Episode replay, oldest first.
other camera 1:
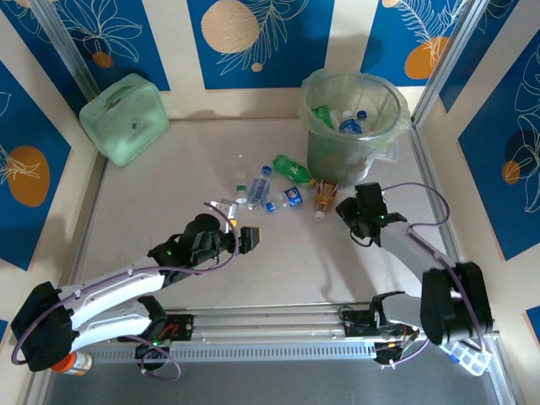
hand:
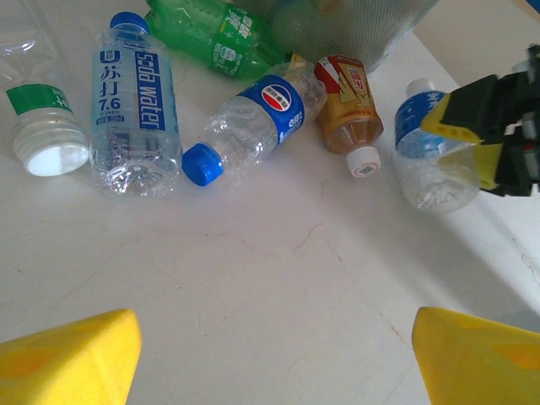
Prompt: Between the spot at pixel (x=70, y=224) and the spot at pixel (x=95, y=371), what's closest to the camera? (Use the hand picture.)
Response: the spot at pixel (x=95, y=371)

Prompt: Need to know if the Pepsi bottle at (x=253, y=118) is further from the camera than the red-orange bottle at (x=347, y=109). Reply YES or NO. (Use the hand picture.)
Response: NO

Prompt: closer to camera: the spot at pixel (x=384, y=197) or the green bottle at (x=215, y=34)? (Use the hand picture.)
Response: the green bottle at (x=215, y=34)

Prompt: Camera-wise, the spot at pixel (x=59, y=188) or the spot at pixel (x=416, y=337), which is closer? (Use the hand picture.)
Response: the spot at pixel (x=416, y=337)

